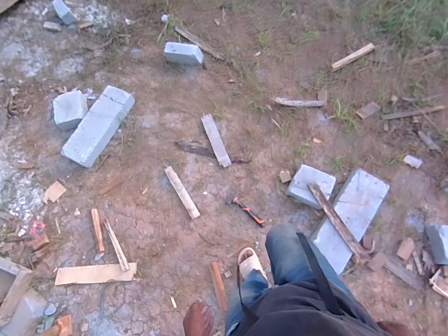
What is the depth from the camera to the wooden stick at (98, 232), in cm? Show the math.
Edge pixels: (94, 208), (101, 252)
Physical size parallel to the image plane ≈ 28.2 cm
Size in the image = √((101 − 94)² + (252 − 208)²) = 45 px
Focal length ≈ 240 px
Depth = focal length × physical size ÷ size in the image = 240 × 28.2 ÷ 45 = 150.4 cm
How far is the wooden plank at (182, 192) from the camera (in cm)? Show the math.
Edge pixels: (167, 167), (196, 217)
Physical size parallel to the image plane ≈ 37.5 cm
Size in the image = √((196 − 167)² + (217 − 167)²) = 58 px
Depth = focal length × physical size ÷ size in the image = 240 × 37.5 ÷ 58 = 155.2 cm
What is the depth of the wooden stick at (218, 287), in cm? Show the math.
Edge pixels: (212, 261), (225, 311)
Physical size parallel to the image plane ≈ 29.3 cm
Size in the image = √((225 − 212)² + (311 − 261)²) = 52 px
Depth = focal length × physical size ÷ size in the image = 240 × 29.3 ÷ 52 = 135.2 cm
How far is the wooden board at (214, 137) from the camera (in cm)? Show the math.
Edge pixels: (205, 115), (226, 167)
Physical size parallel to the image plane ≈ 38.7 cm
Size in the image = √((226 − 205)² + (167 − 115)²) = 56 px
Depth = focal length × physical size ÷ size in the image = 240 × 38.7 ÷ 56 = 165.9 cm
